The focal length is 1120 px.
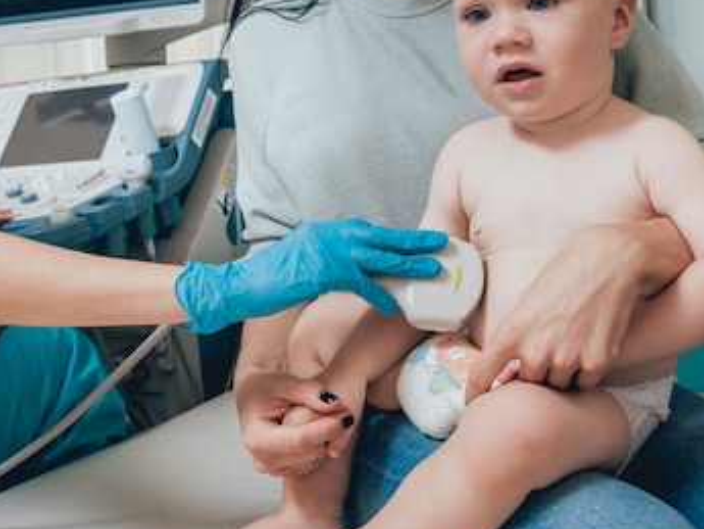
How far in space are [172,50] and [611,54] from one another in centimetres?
248

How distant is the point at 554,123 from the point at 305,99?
308 mm

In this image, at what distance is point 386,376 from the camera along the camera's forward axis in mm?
1158

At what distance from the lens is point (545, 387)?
1.00 m

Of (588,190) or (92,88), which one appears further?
(92,88)

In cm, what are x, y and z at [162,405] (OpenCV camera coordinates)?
(-36, 27, 209)

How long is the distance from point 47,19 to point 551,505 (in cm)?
159

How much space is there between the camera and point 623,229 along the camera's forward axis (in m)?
1.05

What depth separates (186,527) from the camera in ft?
4.02

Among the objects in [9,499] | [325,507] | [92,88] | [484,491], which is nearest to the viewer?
[484,491]

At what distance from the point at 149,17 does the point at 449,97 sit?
100 cm

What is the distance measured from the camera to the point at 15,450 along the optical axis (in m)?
1.61

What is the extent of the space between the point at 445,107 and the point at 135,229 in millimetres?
723

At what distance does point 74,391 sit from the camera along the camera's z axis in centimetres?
174

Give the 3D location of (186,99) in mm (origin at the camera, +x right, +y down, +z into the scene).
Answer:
(-305, -305, 2044)

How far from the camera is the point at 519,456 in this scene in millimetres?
944

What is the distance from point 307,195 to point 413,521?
0.49 meters

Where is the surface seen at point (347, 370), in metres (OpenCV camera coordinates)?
(0.00, 0.11, 1.11)

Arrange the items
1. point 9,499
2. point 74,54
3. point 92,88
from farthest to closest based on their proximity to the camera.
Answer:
point 74,54
point 92,88
point 9,499

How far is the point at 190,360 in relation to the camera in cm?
204

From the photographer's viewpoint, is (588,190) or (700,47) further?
(700,47)

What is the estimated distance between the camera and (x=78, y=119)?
2.07m

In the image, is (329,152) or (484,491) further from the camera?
(329,152)
